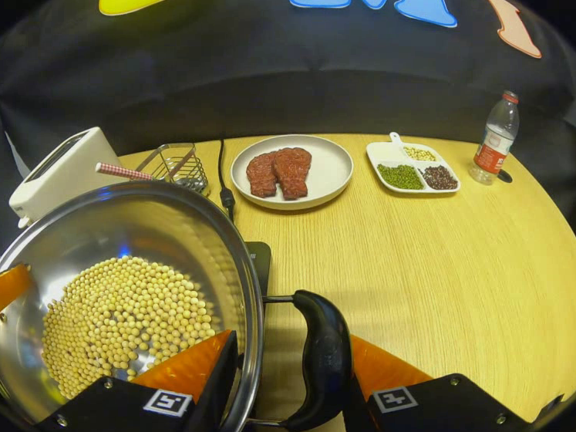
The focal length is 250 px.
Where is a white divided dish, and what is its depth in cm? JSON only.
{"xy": [386, 153], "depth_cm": 42.6}
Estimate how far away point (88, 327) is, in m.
0.16
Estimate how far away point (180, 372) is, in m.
0.09
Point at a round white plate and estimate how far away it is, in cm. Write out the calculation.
Pixel: (331, 166)
Opposite edges: (230, 172), (352, 172)
Size in pixels = 352 - 230 = 122 px
Physical size ≈ 20.7 cm
Depth = focal length × physical size / size in pixels = 250 × 20.7 / 122 = 42.4 cm
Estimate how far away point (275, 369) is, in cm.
21.9
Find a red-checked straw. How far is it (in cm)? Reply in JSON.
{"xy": [112, 170], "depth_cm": 25.4}
